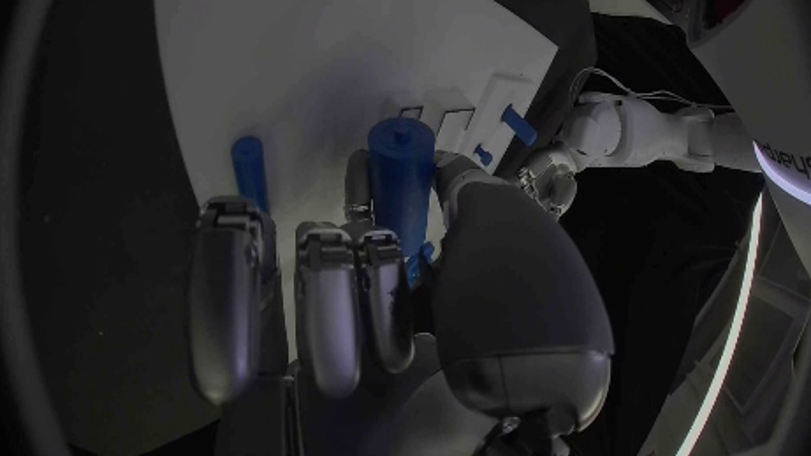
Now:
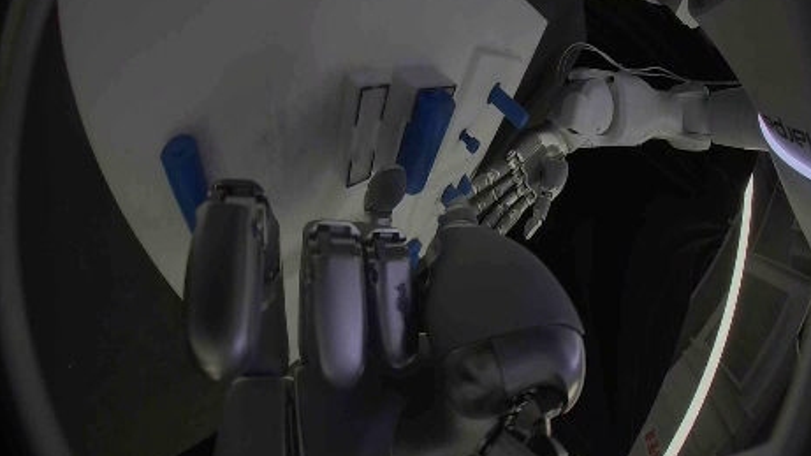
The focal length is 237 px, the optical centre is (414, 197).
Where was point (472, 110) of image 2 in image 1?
[487, 127]
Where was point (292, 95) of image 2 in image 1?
[342, 111]
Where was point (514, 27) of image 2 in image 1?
[526, 54]
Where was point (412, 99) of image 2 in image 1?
[440, 119]
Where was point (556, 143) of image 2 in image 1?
[566, 162]
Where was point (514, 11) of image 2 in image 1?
[527, 41]
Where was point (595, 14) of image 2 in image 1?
[608, 34]
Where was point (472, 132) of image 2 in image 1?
[486, 147]
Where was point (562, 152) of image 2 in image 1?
[571, 171]
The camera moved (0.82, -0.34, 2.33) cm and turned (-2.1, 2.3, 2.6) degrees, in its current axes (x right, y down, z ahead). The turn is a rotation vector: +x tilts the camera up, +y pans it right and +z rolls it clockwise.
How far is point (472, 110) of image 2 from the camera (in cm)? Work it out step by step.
Same point in image 1: (487, 127)
Lens distortion: too large to triangulate
Estimated depth ≈ 20.9 cm
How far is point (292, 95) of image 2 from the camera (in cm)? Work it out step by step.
Same point in image 1: (342, 111)
Lens distortion: too large to triangulate
Estimated depth ≈ 8.7 cm
